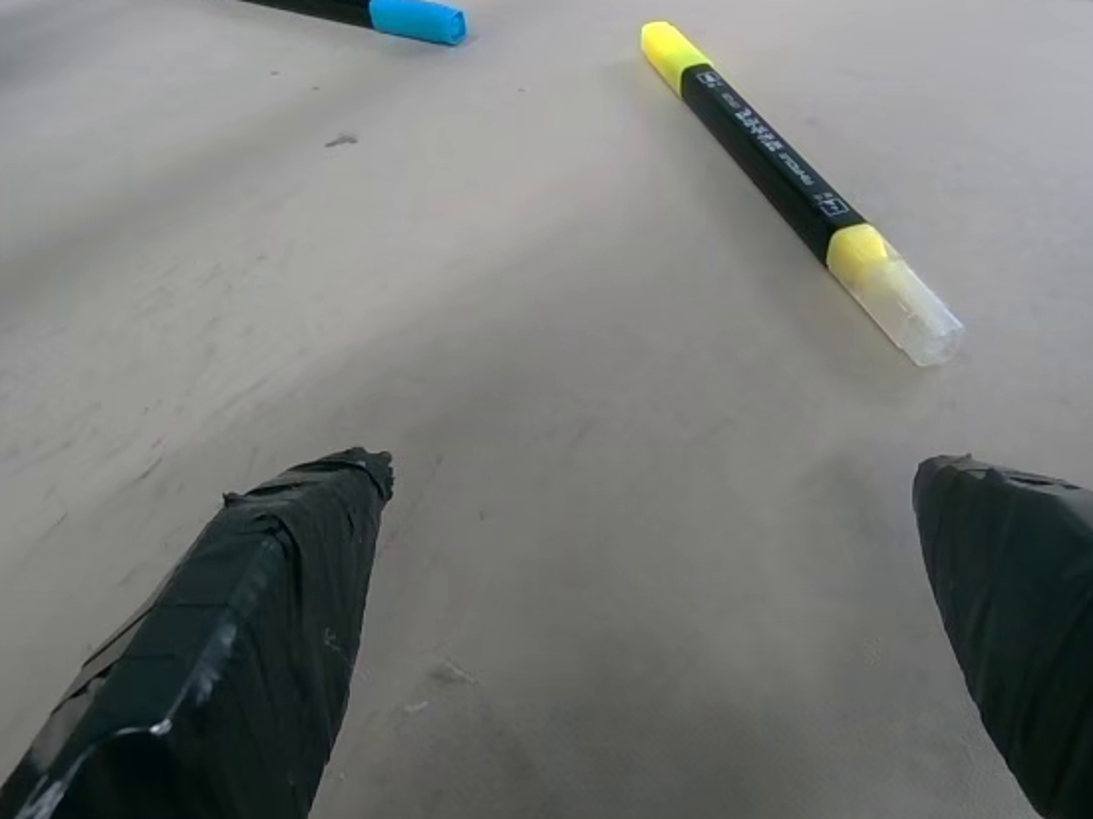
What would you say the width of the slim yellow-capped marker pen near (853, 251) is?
1.1 centimetres.
